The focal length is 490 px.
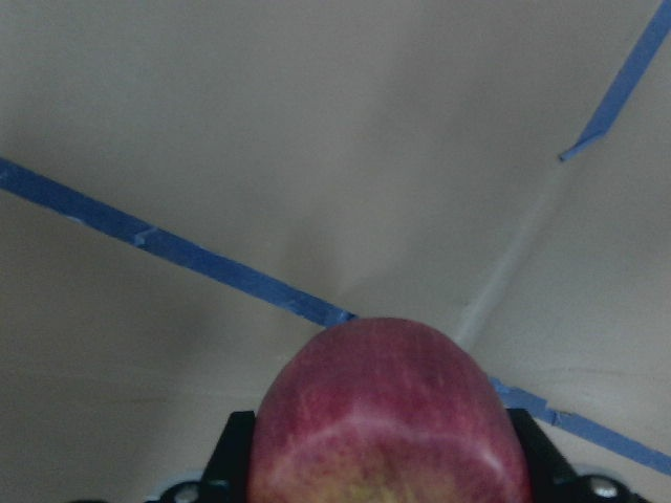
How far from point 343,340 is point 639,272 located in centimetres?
16.0

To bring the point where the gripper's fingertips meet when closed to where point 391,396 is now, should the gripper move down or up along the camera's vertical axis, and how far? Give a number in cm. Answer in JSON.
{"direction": "up", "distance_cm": 2.6}

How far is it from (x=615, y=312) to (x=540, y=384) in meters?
0.05

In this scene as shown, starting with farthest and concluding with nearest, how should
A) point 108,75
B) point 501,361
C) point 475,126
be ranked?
point 501,361 → point 475,126 → point 108,75

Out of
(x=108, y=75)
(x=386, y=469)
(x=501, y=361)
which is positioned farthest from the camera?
(x=501, y=361)

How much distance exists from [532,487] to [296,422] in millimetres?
63

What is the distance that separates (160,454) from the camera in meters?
0.20

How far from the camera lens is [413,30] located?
174 mm

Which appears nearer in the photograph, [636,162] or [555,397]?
[636,162]

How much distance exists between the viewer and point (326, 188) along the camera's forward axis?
18.3cm

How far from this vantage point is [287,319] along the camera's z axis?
193 mm

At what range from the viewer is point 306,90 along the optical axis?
17.3 centimetres

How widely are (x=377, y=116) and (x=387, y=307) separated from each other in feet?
0.25

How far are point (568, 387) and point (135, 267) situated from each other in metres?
0.20

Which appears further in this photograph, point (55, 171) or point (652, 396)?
point (652, 396)

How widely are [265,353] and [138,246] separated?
0.06m

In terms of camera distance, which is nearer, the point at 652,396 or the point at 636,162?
the point at 636,162

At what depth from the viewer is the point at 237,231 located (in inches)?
7.11

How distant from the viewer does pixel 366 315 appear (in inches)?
7.80

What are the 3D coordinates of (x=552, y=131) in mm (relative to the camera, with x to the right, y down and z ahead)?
(85, -48, 193)

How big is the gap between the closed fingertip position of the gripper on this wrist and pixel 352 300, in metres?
0.05

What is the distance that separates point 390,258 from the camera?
19.4 cm

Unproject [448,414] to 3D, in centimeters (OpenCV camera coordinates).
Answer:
(2.4, 3.5, 10.5)

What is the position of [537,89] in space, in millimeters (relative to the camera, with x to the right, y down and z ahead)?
(77, -63, 187)

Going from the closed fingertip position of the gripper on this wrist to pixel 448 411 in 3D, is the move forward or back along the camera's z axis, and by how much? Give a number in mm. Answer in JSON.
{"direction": "back", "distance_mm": 55}

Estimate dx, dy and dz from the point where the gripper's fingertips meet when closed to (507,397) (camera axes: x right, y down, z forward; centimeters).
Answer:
(6.4, 0.8, 6.0)

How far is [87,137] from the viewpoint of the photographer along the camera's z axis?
0.17 meters
